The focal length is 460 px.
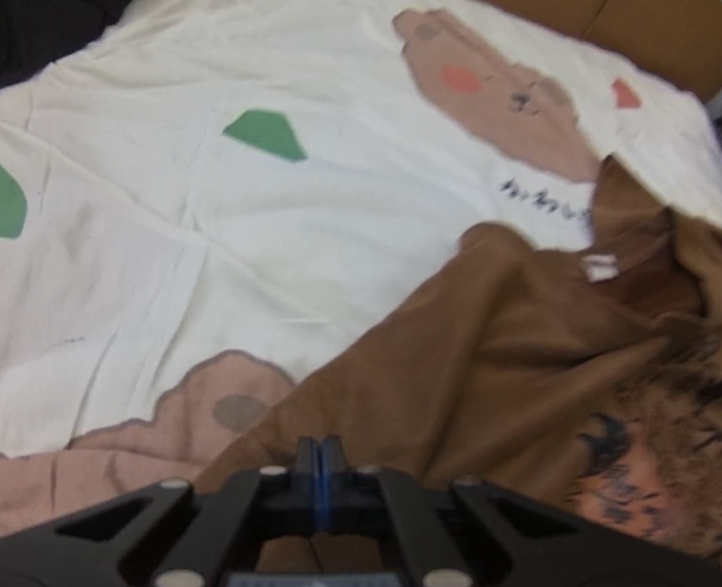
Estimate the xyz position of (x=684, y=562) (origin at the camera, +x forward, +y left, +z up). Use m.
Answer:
(0.052, -0.055, -0.041)

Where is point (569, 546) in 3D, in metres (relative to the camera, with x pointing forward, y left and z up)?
(0.062, -0.035, -0.040)

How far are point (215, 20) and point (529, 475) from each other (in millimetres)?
424

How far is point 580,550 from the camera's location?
60 mm

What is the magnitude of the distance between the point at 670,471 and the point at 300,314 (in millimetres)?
246

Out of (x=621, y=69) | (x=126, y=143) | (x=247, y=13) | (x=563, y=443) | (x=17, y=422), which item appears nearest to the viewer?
(x=17, y=422)

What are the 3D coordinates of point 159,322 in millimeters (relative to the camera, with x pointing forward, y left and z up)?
(212, 99, -13)

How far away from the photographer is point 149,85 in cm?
29.9

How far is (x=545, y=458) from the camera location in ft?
0.68

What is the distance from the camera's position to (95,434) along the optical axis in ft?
0.59

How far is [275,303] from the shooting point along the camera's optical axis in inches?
9.19

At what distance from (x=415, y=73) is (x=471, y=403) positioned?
0.29m

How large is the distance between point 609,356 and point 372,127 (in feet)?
0.72

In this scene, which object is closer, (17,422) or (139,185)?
(17,422)

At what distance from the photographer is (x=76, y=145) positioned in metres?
0.25

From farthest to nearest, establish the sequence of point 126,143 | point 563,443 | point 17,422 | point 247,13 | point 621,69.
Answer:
point 621,69
point 247,13
point 126,143
point 563,443
point 17,422

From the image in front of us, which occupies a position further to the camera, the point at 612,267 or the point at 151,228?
the point at 612,267

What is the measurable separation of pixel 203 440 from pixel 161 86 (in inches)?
10.26

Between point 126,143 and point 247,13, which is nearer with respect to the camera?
point 126,143

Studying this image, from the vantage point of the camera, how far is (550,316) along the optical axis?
0.23 meters

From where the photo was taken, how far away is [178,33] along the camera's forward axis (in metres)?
0.33

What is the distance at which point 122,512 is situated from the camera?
0.07 metres

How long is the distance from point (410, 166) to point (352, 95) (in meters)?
0.09
